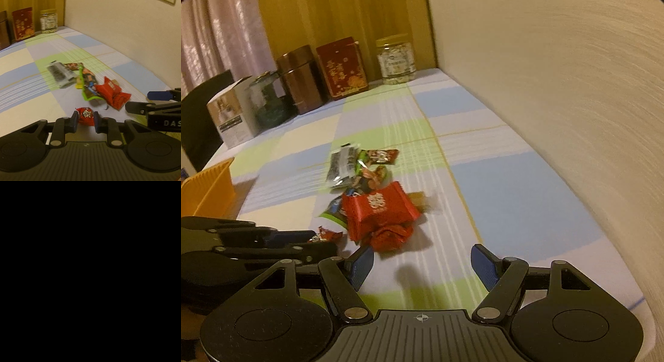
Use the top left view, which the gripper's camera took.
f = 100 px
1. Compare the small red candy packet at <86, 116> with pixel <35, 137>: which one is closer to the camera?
pixel <35, 137>
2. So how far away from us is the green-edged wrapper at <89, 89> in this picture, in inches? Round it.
7
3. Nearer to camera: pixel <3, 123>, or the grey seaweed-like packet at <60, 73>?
pixel <3, 123>
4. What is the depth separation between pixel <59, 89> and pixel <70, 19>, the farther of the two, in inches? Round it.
12
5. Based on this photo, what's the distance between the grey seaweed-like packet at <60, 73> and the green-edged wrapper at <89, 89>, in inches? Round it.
3
